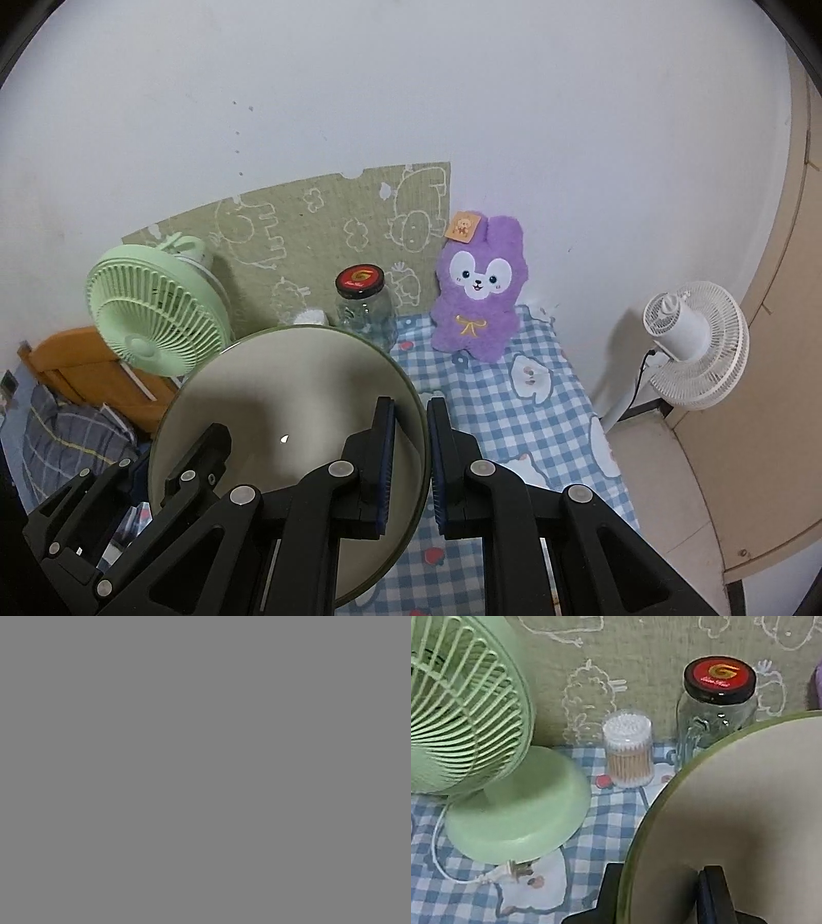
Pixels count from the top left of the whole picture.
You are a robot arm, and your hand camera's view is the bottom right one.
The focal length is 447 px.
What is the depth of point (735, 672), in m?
0.428
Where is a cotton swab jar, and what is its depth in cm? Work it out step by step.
Pixel: (629, 748)
Opposite edges: (625, 712), (631, 787)
Apparent size = √((631 - 625)² + (787 - 712)²) = 75 px
True size ≈ 8.5 cm
Distance = focal length × true size / apparent size = 447 × 8.5 / 75 = 50.7 cm
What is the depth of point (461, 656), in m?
0.240
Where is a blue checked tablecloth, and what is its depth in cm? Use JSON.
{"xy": [453, 908], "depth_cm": 38.6}
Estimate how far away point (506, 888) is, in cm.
40.5
